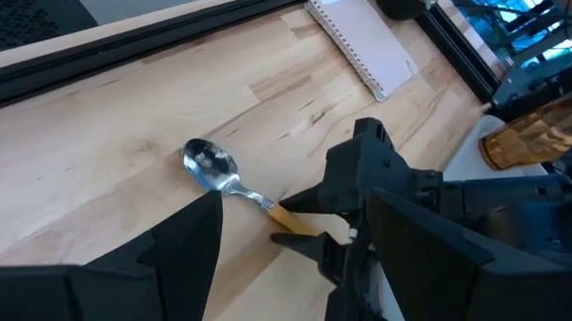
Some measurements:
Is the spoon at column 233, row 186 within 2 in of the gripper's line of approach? No.
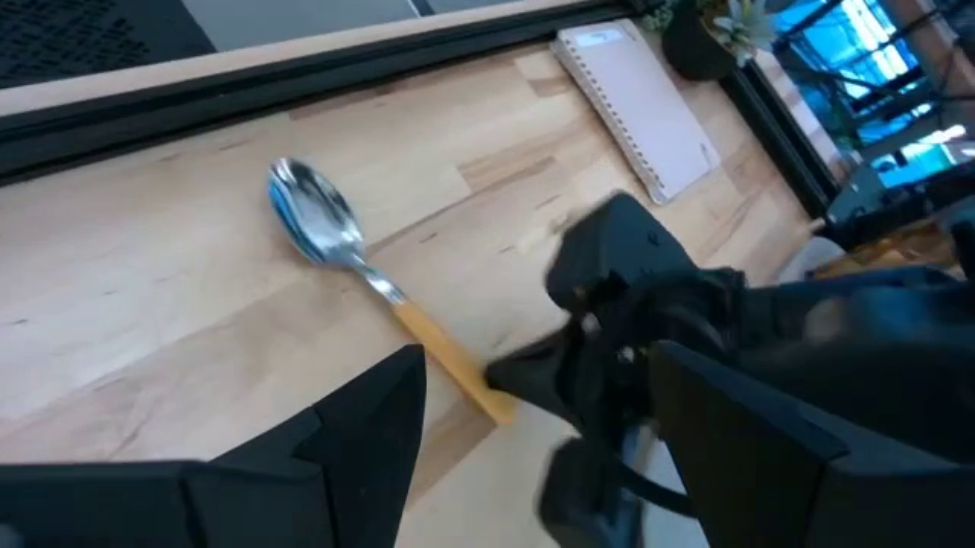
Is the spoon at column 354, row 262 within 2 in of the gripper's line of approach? No.
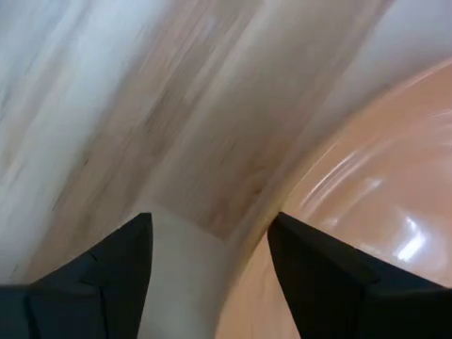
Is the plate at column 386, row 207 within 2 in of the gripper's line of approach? No.
